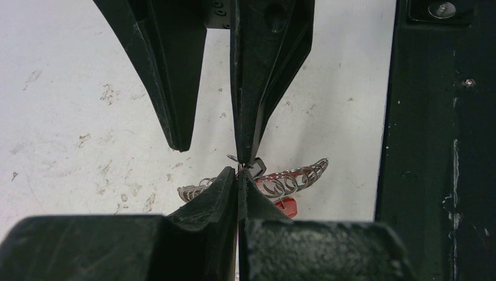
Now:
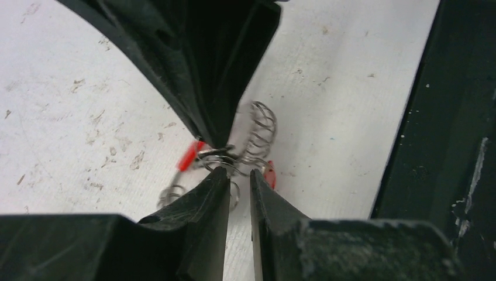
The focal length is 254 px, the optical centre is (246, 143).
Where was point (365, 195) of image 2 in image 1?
[366, 204]
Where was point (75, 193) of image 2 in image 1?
hidden
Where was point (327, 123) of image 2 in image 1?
[320, 145]
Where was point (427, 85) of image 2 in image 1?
[398, 102]
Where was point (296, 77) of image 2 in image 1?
[286, 108]
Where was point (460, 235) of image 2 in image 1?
[455, 227]
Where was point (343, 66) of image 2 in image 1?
[324, 94]
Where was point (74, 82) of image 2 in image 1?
[79, 138]
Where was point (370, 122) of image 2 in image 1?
[357, 139]
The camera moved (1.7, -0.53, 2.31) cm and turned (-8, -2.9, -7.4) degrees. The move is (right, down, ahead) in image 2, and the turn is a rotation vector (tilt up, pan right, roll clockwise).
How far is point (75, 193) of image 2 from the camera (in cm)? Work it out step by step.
Same point in image 1: hidden, so can't triangulate
Estimated depth ≈ 26.5 cm
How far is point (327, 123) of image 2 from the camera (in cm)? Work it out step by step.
Same point in image 1: (320, 145)
Lens distortion: small
With the camera's turn undone = (320, 145) rotated by (8, 2.9, 7.4) degrees = (336, 120)
Parallax in x = 336 - 327 = 9 px, too small to triangulate
Estimated depth ≈ 24.5 cm
